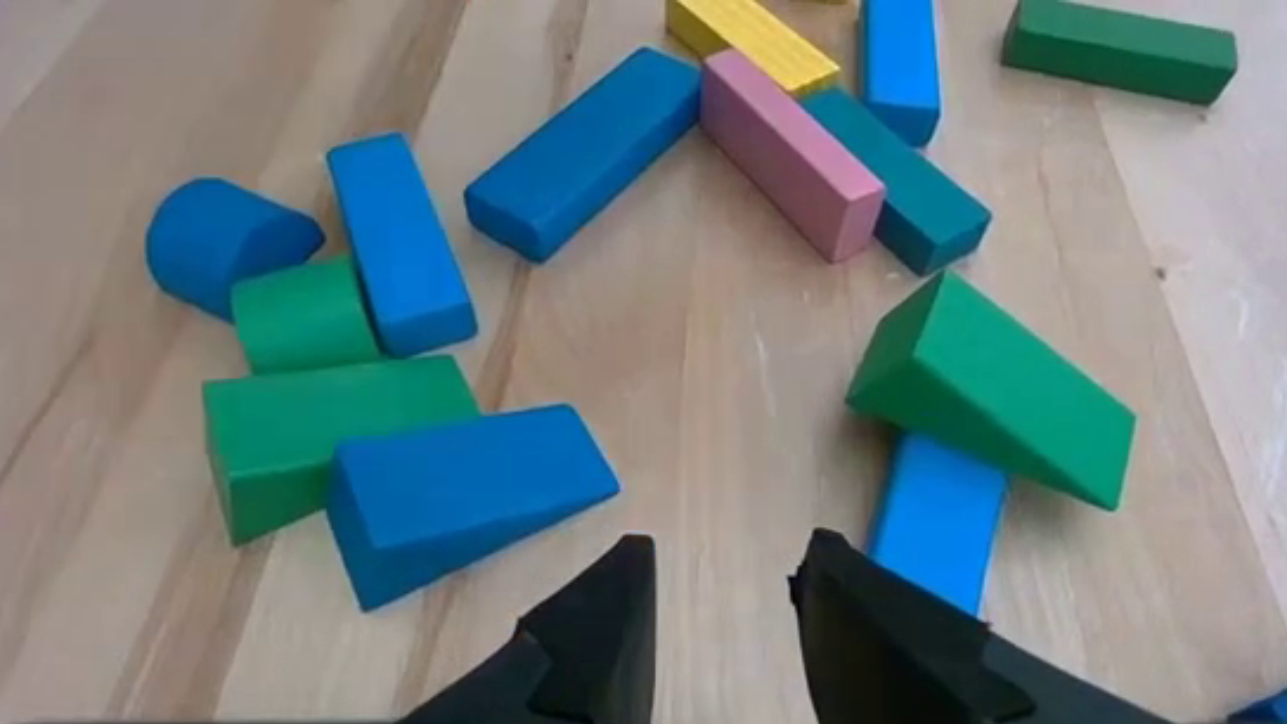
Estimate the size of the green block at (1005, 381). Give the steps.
Physical size: about 6.4 cm
Edges: (875, 330), (1131, 431)
Size in the image = sqrt((1131 - 875)^2 + (431 - 330)^2) = 275 px
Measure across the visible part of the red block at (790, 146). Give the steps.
Physical size: about 2.4 cm
Edges: (756, 181), (814, 123)
Size in the image = sqrt((814 - 756)^2 + (181 - 123)^2) = 82 px
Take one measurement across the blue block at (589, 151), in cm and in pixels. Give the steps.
Physical size: about 3.1 cm
Edges: (557, 116), (623, 187)
Size in the image = sqrt((623 - 557)^2 + (187 - 116)^2) = 97 px
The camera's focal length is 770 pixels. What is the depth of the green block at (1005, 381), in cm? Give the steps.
Depth = focal length * physical size / size in the image = 770 * 6.4 / 275 = 17.9 cm
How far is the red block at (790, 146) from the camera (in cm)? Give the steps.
Depth = focal length * physical size / size in the image = 770 * 2.4 / 82 = 22.5 cm
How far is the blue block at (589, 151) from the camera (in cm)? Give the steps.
Depth = focal length * physical size / size in the image = 770 * 3.1 / 97 = 24.6 cm
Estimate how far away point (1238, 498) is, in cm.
19.0
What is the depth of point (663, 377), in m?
0.21
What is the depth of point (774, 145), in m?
0.23
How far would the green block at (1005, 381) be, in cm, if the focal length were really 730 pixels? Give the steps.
Depth = focal length * physical size / size in the image = 730 * 6.4 / 275 = 17.0 cm
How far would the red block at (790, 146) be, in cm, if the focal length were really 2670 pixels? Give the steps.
Depth = focal length * physical size / size in the image = 2670 * 2.4 / 82 = 78.1 cm
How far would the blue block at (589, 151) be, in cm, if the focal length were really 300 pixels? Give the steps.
Depth = focal length * physical size / size in the image = 300 * 3.1 / 97 = 9.6 cm
